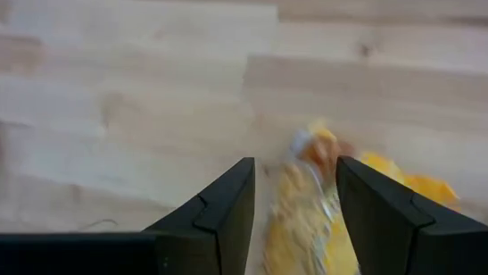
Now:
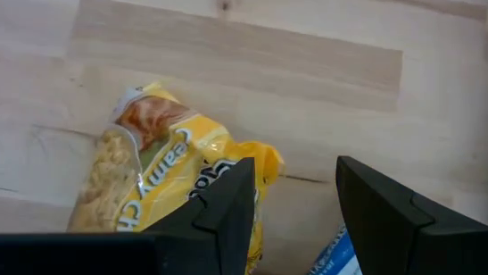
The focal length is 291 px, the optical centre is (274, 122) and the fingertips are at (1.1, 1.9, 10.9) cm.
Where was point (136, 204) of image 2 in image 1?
[324, 225]
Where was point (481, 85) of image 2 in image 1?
out of view
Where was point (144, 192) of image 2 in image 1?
[331, 216]
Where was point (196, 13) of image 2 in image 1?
[341, 60]
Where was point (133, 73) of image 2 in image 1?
[293, 114]
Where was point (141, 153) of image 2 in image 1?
[322, 184]
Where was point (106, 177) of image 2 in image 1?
[293, 201]
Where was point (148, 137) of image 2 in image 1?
[327, 171]
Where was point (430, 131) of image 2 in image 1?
out of view
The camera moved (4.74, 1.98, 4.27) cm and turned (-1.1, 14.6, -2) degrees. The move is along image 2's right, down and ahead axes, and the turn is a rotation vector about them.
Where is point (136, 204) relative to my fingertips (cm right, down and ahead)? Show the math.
Same point in image 1: (324, 225)
Lens distortion: small
Without the rotation = (324, 225) rotated by (1.1, -14.6, 2) degrees = (246, 218)
Disparity in x = 246 - 136 = 110 px
Pixels from centre = 246 - 274 = -28 px
Depth = (focal length * move right - pixels from centre * move ahead) / disparity = (291 * 4.74 - (-28) * 4.27) / 110 = (1379.34 - (-119.56)) / 110 = 1498.9 / 110 = 13.6 cm
Right of the camera = (x - centre x) * depth / focal length = (136 - 274) * 13.6 / 291 = -6.4 cm
Down from the camera = (y - centre y) * depth / focal length = (204 - 122) * 13.6 / 291 = 3.8 cm
Offset = (right, down, depth) - fingertips = (-6.4, 3.8, 13.6) - (1.1, 1.9, 10.9) = (-7.5, 1.9, 2.7) cm
Would closing now pinch that exact spot? no
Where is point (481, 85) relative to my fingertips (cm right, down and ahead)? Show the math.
Same point in image 1: out of view, so can't triangulate
Estimated depth ≈ 19.8 cm
Right of the camera ≈ 14.3 cm
Down from the camera ≈ -2.5 cm
Offset = (right, down, depth) - fingertips = (14.3, -2.5, 19.8) - (1.1, 1.9, 10.9) = (13.2, -4.4, 8.9) cm
Would closing now pinch that exact spot? no
